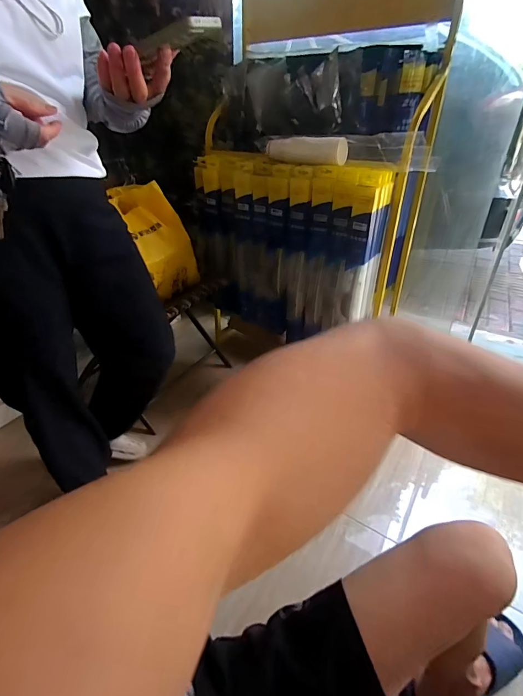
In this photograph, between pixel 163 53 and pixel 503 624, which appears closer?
pixel 163 53

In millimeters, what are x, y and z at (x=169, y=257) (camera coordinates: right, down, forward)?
(-282, -280, 1089)

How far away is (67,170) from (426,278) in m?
2.374

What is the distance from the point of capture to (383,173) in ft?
2.909

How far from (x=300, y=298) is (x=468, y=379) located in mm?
982

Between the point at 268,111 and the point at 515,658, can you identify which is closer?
the point at 515,658

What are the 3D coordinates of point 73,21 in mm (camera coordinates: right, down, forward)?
(-276, -480, 492)

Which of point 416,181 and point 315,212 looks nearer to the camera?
point 315,212

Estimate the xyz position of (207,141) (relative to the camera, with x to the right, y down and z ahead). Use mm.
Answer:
(-186, -711, 1203)

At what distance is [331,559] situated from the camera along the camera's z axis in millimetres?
937

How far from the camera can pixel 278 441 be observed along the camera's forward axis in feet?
0.547

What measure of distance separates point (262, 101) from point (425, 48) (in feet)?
1.423

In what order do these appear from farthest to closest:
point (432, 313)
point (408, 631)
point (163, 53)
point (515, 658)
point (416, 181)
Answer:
1. point (432, 313)
2. point (416, 181)
3. point (515, 658)
4. point (408, 631)
5. point (163, 53)

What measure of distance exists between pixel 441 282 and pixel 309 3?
1.835 m

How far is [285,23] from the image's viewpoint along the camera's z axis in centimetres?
107.9

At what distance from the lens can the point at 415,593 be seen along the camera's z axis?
1.547 feet

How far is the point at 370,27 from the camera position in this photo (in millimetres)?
1029

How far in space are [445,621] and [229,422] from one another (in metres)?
0.467

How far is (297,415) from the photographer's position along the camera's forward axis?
17.8 centimetres

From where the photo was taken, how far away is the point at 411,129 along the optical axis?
0.875 m

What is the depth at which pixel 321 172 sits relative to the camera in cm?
94.0

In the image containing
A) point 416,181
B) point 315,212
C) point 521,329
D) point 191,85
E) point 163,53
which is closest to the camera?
point 163,53

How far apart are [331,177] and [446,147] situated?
472 millimetres
